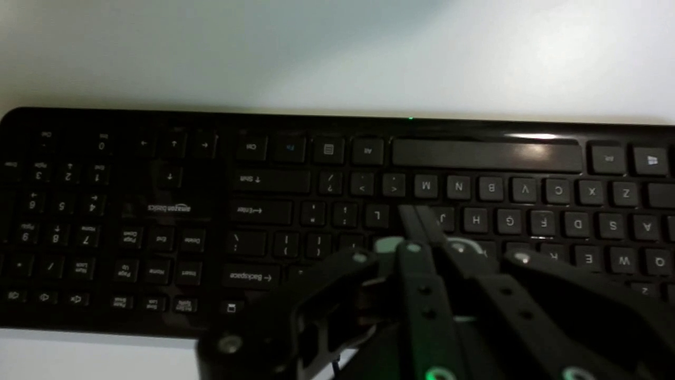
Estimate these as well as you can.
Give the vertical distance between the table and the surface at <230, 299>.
1.9 cm
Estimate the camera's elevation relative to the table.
24.4 cm
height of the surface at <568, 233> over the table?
1.7 cm
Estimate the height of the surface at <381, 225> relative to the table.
1.7 cm
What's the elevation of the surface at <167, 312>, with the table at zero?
1.8 cm
